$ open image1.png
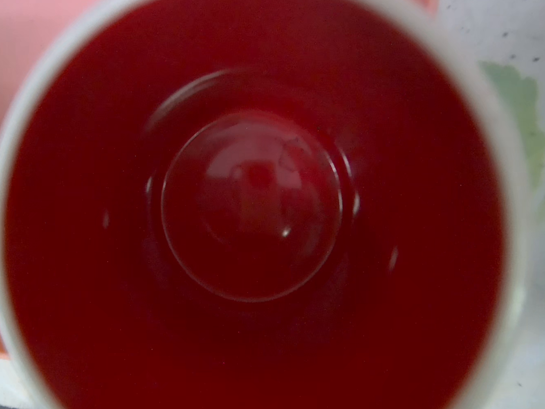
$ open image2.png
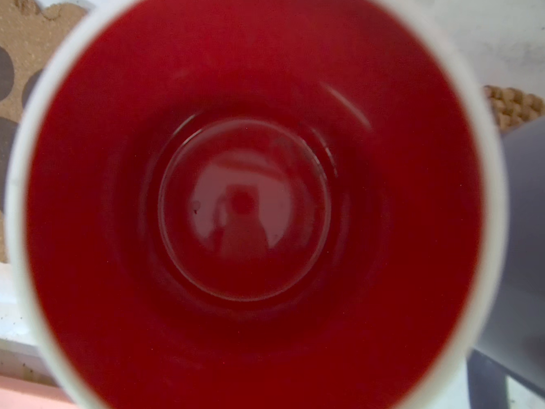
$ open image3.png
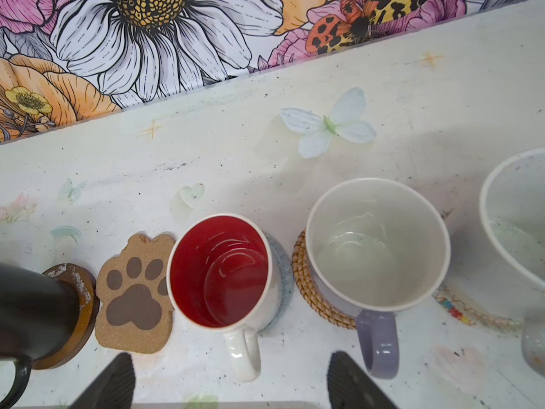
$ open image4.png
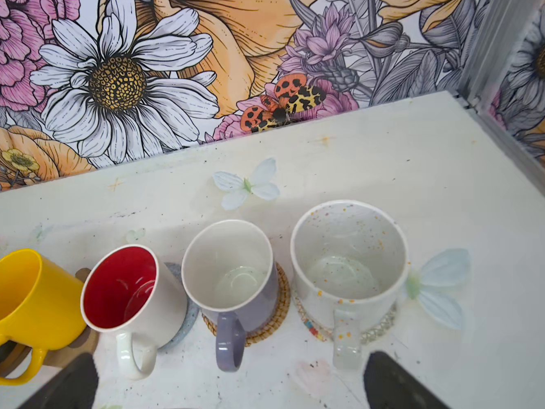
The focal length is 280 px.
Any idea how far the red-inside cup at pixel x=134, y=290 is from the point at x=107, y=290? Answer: Approximately 1.6 inches.
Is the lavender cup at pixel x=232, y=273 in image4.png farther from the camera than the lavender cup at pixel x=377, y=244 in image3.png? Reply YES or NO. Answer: YES.
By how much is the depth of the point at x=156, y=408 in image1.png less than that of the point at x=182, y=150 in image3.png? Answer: 11.8 inches.
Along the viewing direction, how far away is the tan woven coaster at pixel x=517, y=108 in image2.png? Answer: Approximately 5.6 inches.
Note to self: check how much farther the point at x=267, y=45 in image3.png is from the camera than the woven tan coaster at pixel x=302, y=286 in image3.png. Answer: Approximately 5.2 inches.
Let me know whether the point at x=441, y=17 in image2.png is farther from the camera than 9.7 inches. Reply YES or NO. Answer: NO.
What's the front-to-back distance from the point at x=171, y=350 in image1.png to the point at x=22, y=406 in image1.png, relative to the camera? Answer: Approximately 2.0 inches.
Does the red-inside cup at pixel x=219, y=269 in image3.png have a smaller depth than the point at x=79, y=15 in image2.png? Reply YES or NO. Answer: NO.
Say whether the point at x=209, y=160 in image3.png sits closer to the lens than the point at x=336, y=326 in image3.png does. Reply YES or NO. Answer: NO.
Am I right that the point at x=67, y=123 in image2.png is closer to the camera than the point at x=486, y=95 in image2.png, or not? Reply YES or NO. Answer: YES.
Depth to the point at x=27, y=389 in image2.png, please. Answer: Approximately 4.7 inches.
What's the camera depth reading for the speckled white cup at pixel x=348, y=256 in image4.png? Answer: Approximately 12.5 inches.
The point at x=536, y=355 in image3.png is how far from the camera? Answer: Approximately 7.5 inches.
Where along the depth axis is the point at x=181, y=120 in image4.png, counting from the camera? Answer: Approximately 19.0 inches.
